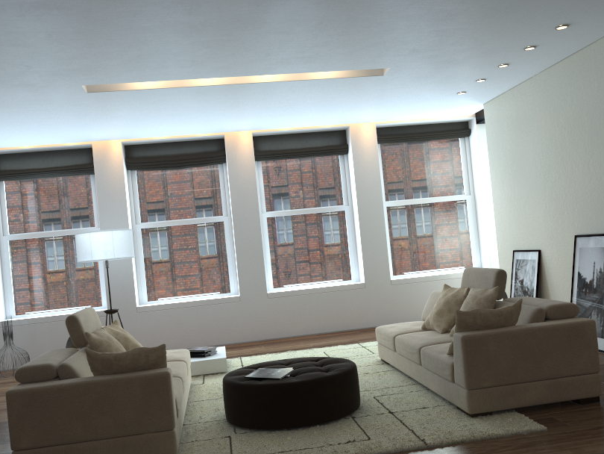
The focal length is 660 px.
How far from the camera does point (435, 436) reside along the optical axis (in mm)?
4157

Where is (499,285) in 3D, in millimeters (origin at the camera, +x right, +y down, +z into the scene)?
(1675, 497, 5577)

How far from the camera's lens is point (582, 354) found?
4.59 metres

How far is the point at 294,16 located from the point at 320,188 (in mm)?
5247

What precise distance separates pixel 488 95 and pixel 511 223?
168 centimetres

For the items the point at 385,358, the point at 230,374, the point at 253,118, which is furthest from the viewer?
the point at 253,118

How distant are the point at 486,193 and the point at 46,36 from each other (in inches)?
276

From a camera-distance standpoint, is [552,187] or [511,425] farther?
[552,187]

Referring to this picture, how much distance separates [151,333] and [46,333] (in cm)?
140

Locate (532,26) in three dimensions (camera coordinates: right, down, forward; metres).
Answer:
(1.99, -1.73, 5.71)

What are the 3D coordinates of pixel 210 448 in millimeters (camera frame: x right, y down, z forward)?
(-607, 1472, 4388)

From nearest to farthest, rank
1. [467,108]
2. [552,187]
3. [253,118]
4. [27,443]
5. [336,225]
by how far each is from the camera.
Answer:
1. [27,443]
2. [552,187]
3. [253,118]
4. [467,108]
5. [336,225]

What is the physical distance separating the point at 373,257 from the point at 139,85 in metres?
4.52

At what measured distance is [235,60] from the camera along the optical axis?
592 centimetres

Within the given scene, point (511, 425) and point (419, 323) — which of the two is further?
point (419, 323)

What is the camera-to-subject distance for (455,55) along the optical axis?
21.1ft

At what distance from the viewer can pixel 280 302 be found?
9558 millimetres

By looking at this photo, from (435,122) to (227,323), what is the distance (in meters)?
4.39

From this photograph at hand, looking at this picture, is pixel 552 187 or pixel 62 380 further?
pixel 552 187

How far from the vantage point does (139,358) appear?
429 centimetres

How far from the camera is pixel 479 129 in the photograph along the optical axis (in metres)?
10.1

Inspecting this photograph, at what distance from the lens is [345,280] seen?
10.0 meters

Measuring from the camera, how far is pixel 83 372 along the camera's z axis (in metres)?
4.45
